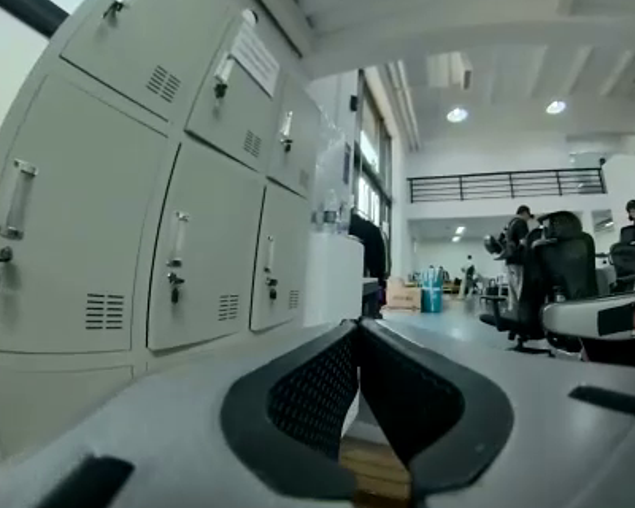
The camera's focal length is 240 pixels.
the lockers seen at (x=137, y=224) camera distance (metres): 0.405
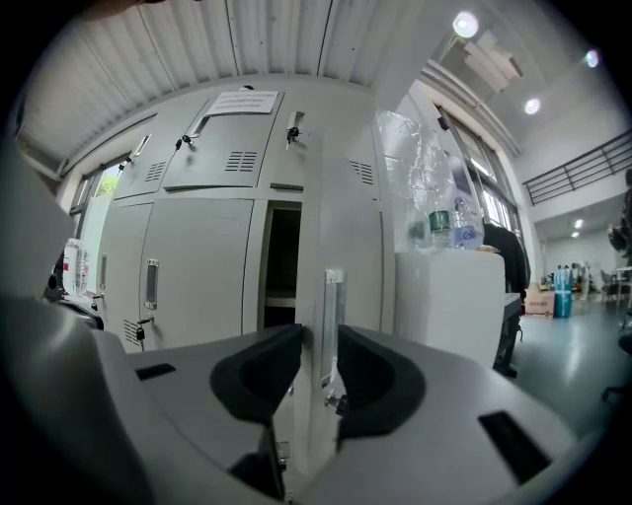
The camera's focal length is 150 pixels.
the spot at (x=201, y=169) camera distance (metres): 0.281
